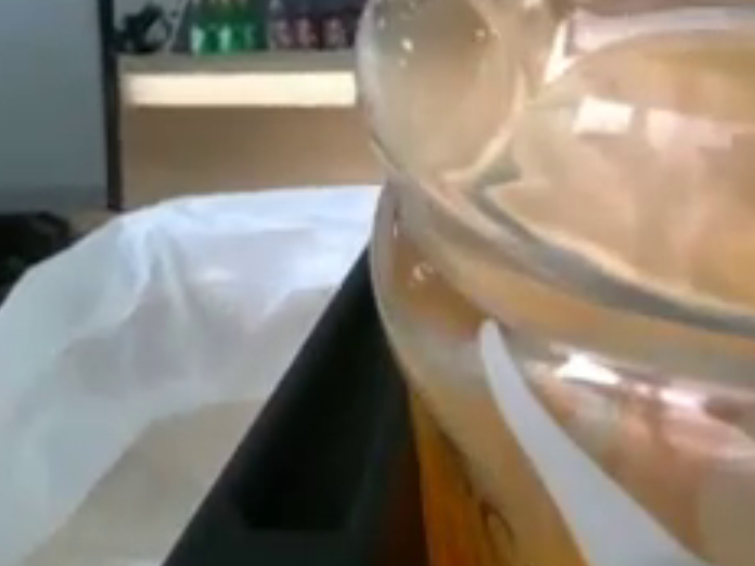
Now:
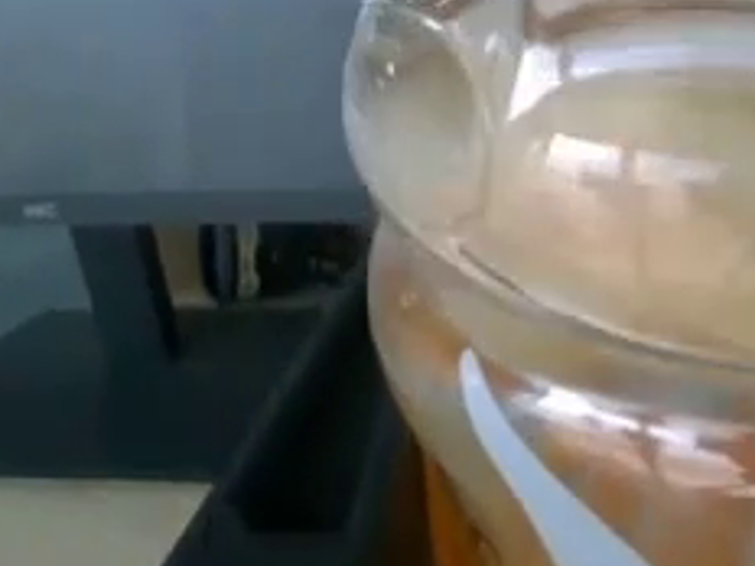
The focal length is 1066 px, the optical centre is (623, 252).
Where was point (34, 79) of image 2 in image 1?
out of view
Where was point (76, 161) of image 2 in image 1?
out of view
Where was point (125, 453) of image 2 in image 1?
out of view
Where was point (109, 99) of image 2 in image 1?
out of view
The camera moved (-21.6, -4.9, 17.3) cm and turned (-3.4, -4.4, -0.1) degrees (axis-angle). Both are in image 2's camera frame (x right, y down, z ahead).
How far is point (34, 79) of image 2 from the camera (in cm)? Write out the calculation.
In image 1: out of view, so can't triangulate
Depth by eye ≈ 51.6 cm
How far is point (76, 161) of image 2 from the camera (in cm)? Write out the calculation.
In image 1: out of view, so can't triangulate
Depth by eye ≈ 51.9 cm
